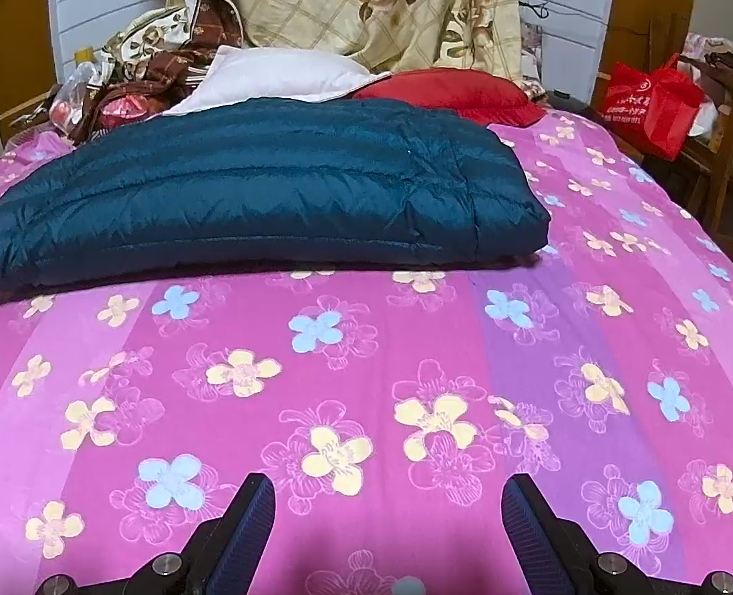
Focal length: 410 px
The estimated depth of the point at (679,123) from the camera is 0.849 metres.
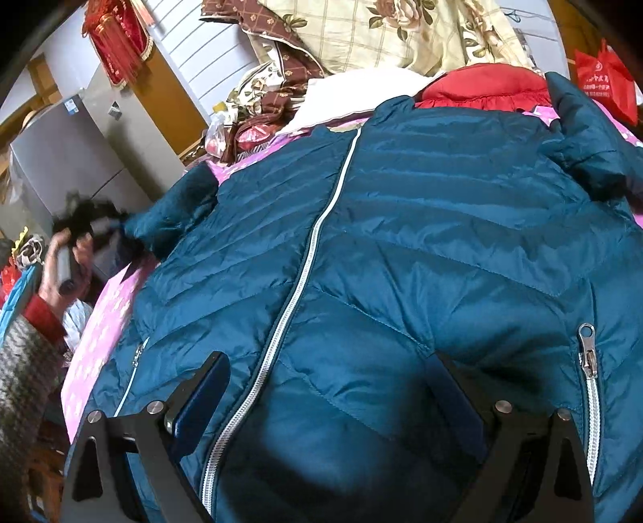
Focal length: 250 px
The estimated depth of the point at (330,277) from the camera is 0.162 metres.
